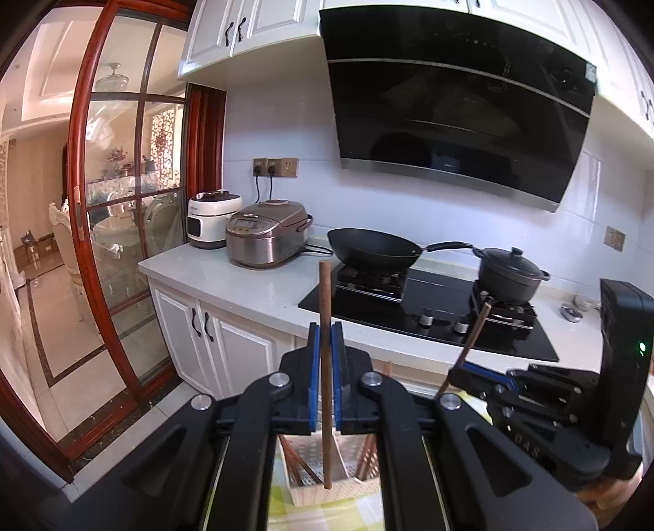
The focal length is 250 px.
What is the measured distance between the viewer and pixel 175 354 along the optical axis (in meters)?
1.066

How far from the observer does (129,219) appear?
3.022 feet

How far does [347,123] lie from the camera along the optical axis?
78.1 cm

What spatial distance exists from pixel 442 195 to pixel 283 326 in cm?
78.6

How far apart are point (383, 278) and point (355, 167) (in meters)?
0.526

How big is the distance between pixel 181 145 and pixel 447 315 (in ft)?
4.835

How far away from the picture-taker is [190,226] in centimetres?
103.3

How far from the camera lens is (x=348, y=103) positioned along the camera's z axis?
716 mm

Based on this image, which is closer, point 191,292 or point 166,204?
point 191,292

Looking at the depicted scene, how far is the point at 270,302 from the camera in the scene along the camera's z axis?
0.709 metres

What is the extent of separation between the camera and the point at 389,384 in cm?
7.6

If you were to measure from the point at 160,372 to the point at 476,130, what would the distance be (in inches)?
74.81

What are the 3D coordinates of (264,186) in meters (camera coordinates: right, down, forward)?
(-0.313, -0.415, 1.204)

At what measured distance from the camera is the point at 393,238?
892 mm

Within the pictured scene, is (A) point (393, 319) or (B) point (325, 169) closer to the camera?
(A) point (393, 319)

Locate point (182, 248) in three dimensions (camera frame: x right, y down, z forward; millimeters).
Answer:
(-687, -98, 1071)

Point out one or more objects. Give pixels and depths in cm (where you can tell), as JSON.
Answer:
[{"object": "white perforated basket", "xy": [339, 488]}, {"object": "brown chopstick", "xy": [325, 310], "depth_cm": 12.6}, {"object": "white counter", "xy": [254, 286], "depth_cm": 78.8}, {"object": "black wok", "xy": [374, 251]}, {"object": "red-framed glass door", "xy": [119, 228]}, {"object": "pot", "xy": [510, 271], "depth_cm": 57.8}]

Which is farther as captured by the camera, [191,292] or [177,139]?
[177,139]
